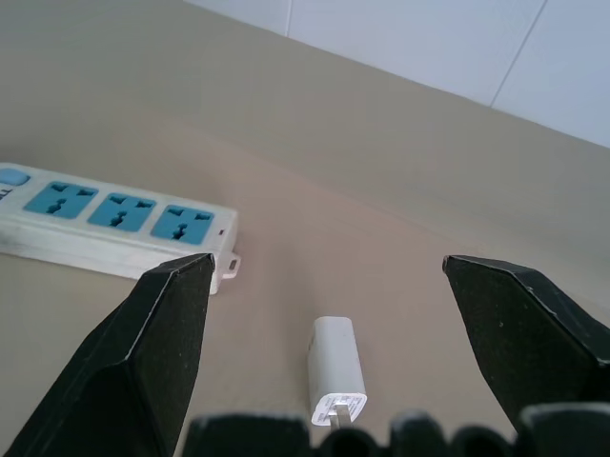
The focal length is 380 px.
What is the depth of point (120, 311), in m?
0.065
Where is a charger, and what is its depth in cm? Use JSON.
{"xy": [335, 370], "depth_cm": 19.8}
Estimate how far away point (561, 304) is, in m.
0.065
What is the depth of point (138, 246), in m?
0.228
